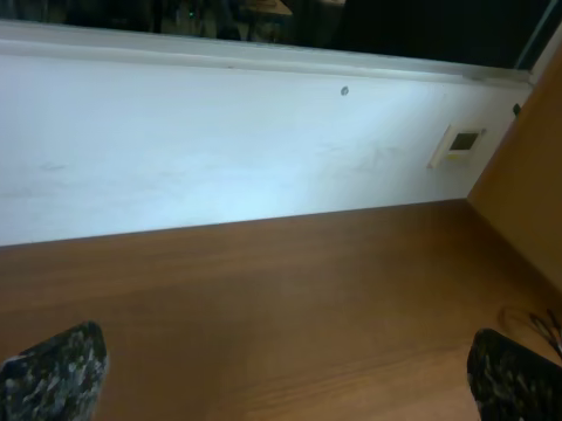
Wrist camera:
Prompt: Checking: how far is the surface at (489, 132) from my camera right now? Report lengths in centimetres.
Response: 101.5

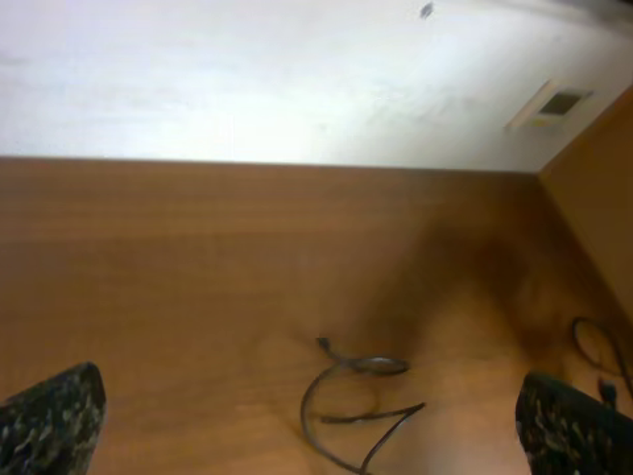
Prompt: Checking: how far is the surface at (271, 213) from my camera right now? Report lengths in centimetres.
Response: 74.6

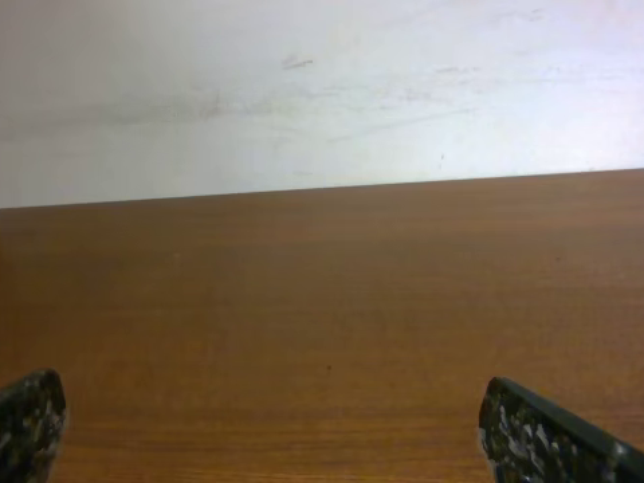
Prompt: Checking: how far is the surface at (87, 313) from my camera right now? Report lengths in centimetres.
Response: 41.2

